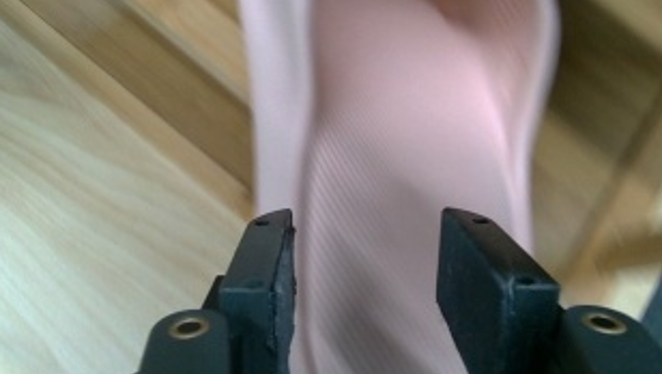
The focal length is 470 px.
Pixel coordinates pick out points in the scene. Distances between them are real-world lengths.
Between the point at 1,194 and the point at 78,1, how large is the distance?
17.1 cm

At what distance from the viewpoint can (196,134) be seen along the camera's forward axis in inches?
14.64

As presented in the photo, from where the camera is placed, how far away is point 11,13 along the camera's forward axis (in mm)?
375

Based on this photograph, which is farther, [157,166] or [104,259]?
[157,166]

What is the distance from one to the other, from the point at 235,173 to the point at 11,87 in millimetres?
181

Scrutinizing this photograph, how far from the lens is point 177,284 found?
0.335m

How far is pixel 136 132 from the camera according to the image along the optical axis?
1.195 ft

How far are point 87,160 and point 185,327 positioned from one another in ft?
1.079

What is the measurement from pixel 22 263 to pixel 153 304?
9.4 centimetres

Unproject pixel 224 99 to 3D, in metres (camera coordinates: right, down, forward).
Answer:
(-0.087, -0.071, 0.384)

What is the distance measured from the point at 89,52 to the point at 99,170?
101 mm

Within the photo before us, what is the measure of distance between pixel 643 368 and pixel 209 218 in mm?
323

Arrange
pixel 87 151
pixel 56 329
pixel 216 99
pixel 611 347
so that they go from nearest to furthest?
pixel 611 347
pixel 56 329
pixel 87 151
pixel 216 99

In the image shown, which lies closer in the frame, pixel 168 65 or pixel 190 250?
pixel 190 250

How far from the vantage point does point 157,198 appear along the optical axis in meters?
0.351

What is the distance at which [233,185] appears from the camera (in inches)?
14.37

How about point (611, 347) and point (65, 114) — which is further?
point (65, 114)

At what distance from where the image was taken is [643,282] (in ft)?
1.351

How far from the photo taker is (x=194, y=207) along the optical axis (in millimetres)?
355

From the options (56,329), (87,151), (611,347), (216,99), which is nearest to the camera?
(611,347)

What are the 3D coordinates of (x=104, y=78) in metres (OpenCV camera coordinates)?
(-0.180, -0.086, 0.372)

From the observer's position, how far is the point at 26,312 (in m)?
0.311

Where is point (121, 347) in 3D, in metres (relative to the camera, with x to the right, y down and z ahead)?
(-0.145, 0.111, 0.315)
